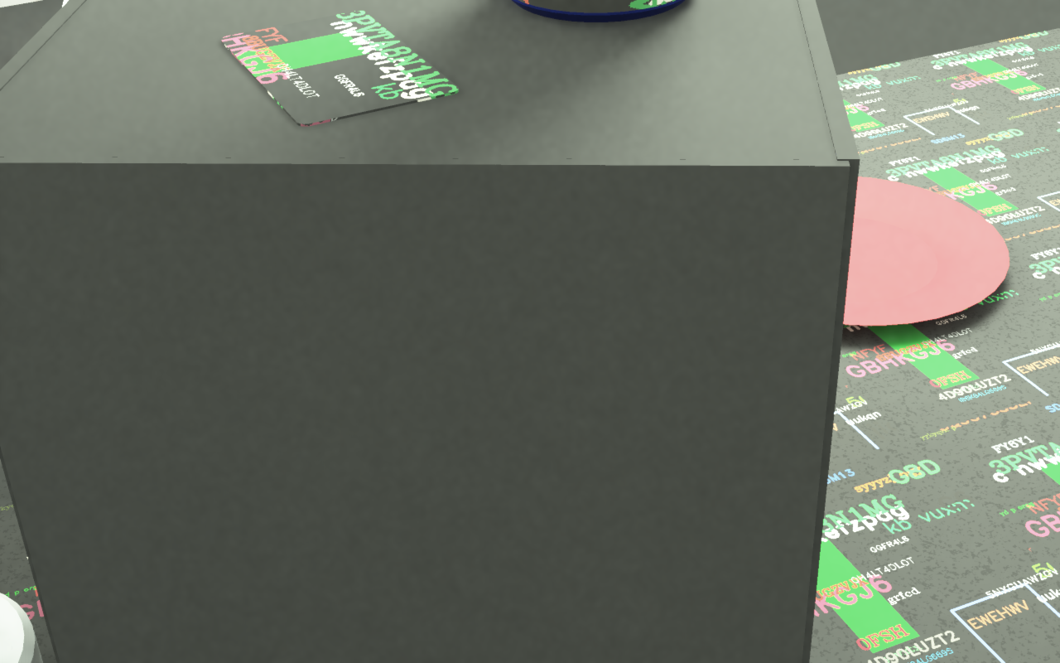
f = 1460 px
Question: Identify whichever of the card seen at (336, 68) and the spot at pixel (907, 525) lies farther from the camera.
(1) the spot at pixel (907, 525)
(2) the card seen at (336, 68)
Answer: (1)

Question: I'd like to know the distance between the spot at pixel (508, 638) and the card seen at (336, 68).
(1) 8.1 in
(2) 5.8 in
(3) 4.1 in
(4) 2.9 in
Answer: (1)

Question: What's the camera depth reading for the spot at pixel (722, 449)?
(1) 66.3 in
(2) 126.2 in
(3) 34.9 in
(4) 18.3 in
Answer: (4)

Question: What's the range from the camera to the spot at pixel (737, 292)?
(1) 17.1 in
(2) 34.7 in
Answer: (1)

